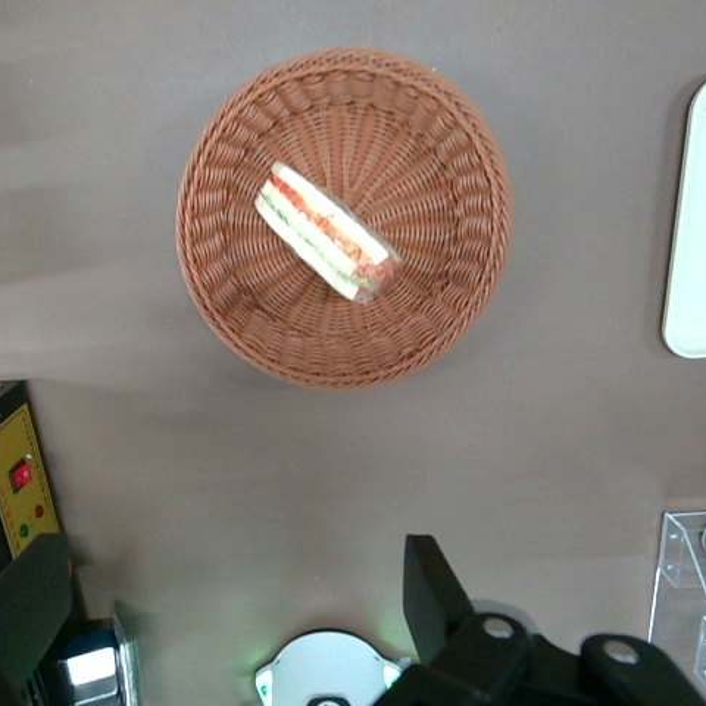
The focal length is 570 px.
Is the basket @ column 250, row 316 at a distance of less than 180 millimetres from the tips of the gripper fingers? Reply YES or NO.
NO
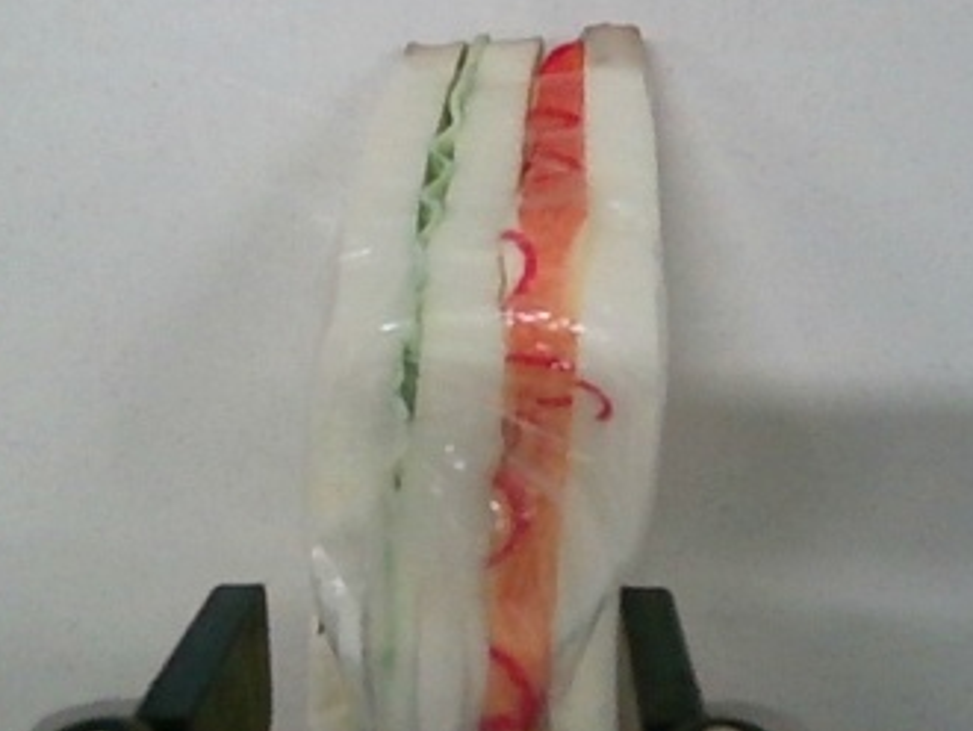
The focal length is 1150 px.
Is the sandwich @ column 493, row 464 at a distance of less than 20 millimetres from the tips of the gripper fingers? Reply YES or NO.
NO
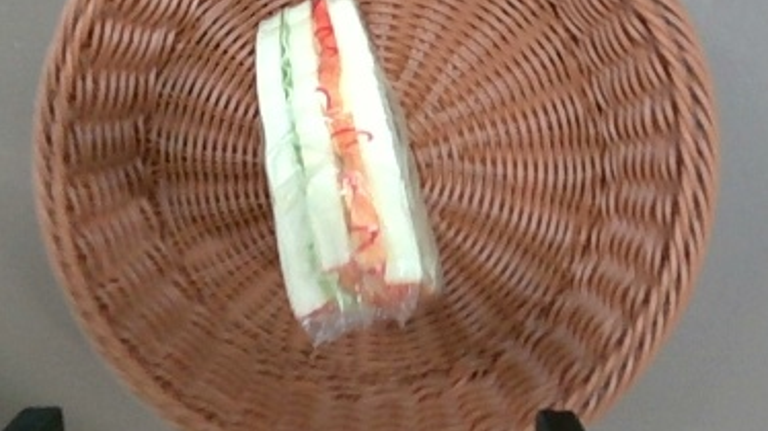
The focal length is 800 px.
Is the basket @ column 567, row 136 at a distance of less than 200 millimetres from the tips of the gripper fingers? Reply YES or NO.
NO
